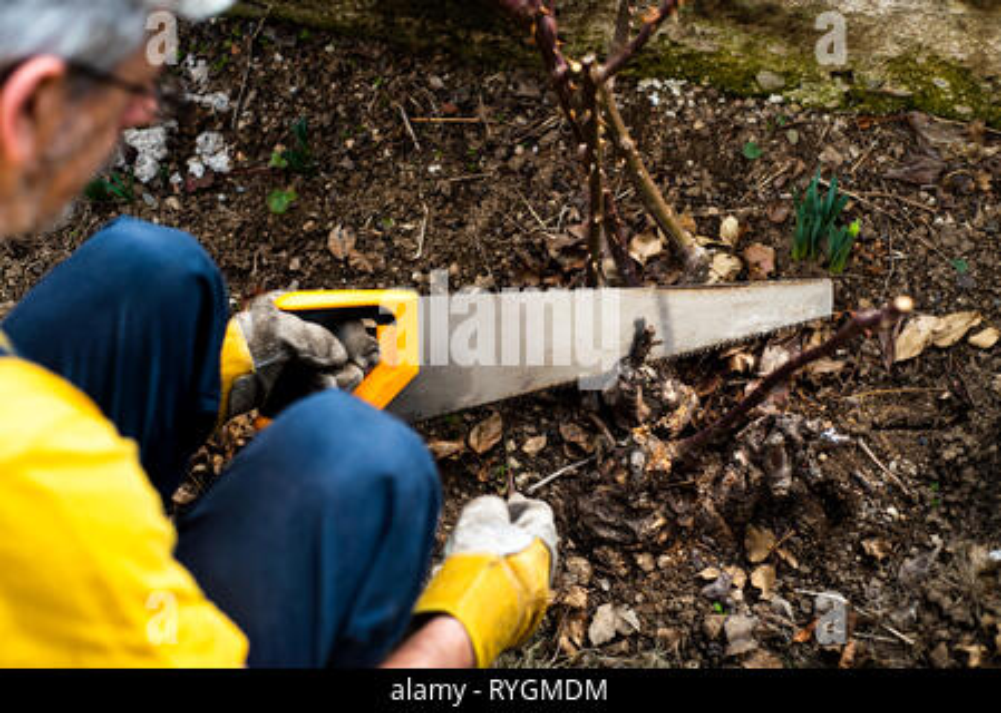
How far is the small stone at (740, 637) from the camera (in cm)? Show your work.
Edges: (740, 613), (740, 654)
Actual span ≈ 10.5 cm
Span in pixels = 654 − 613 = 41 px
Focal length ≈ 820 px
Distance from the camera = focal length × actual span ÷ span in pixels = 820 × 10.5 ÷ 41 = 210.0 cm
